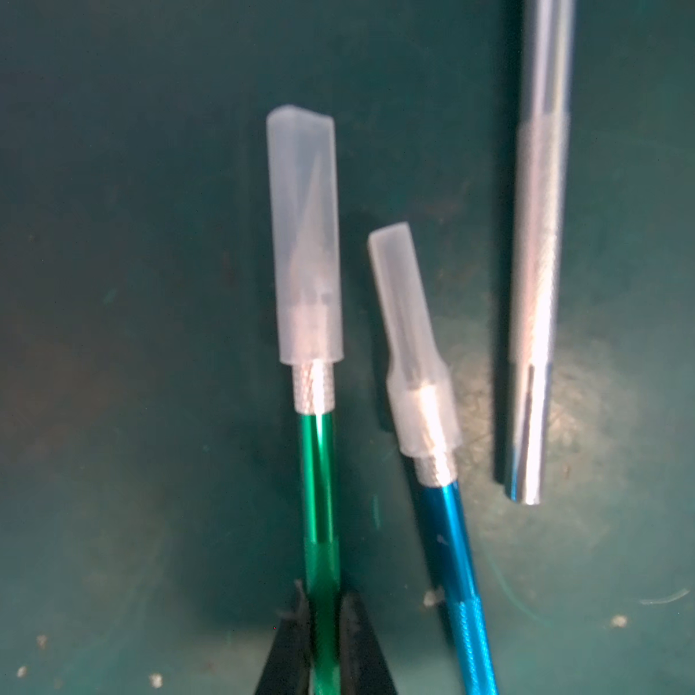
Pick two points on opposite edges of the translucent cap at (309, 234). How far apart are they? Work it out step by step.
Actual size ≈ 1.2 cm
Opposite edges: (273, 236), (337, 233)
Size in pixels = sqrt((337 - 273)^2 + (236 - 233)^2) = 64 px
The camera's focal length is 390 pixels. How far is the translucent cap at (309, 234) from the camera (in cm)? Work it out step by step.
Distance = focal length * actual size / size in pixels = 390 * 1.2 / 64 = 7.3 cm
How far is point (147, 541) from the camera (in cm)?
9.4
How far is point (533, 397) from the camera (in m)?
0.078
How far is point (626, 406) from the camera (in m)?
0.081
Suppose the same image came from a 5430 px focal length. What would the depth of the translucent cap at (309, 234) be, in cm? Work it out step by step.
Distance = focal length * actual size / size in pixels = 5430 * 1.2 / 64 = 101.8 cm
